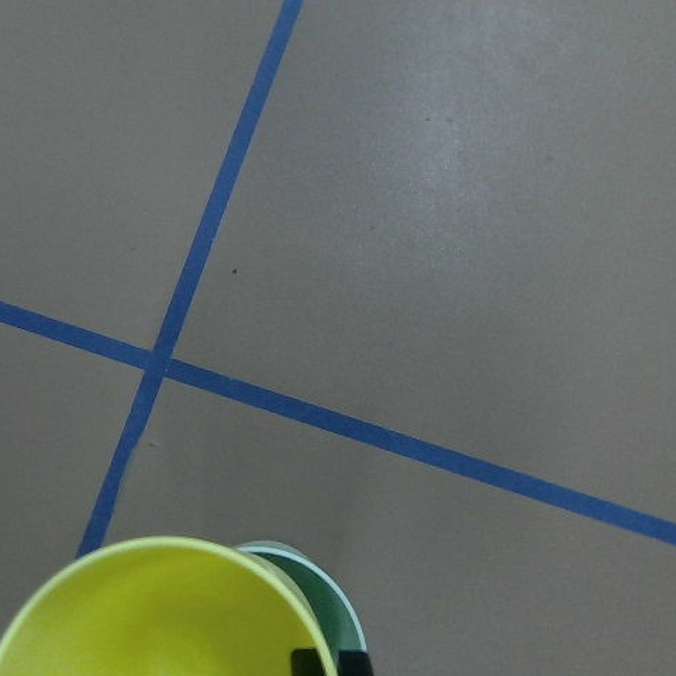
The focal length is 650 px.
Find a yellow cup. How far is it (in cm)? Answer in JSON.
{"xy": [148, 606], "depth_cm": 20.4}
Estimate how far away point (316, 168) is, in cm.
34.0
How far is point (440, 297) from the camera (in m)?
0.33
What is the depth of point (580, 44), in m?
0.35
